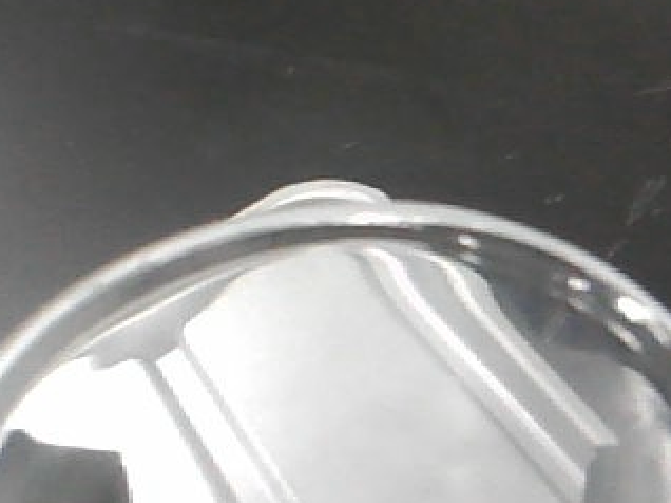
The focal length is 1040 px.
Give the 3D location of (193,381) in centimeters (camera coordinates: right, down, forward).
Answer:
(-2.8, 2.6, 20.9)

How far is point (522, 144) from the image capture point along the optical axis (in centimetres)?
21.9

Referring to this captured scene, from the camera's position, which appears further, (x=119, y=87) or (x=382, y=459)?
(x=119, y=87)

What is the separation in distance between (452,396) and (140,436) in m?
0.061

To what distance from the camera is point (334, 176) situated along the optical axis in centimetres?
22.3

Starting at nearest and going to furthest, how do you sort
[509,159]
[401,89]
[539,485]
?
1. [539,485]
2. [509,159]
3. [401,89]

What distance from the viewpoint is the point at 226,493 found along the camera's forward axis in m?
0.196

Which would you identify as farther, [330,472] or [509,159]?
[509,159]

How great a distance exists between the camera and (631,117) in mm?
219

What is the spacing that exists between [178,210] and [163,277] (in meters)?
0.115

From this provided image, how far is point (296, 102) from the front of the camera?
0.243m

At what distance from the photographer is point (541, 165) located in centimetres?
21.4

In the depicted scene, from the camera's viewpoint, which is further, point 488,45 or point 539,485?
point 488,45

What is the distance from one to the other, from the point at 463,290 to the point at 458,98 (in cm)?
5.0

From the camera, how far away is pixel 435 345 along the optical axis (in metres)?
0.209

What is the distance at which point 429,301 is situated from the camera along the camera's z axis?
0.212m

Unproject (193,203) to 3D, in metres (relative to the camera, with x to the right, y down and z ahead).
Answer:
(-0.030, -0.010, 0.224)

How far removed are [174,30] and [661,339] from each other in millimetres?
192

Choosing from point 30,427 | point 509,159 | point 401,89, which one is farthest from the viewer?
point 401,89

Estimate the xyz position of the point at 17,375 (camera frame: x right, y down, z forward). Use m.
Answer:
(-0.031, 0.012, 0.102)

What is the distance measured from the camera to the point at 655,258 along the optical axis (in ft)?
0.630

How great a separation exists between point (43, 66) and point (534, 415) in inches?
6.15

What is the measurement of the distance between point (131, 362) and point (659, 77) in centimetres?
12.8
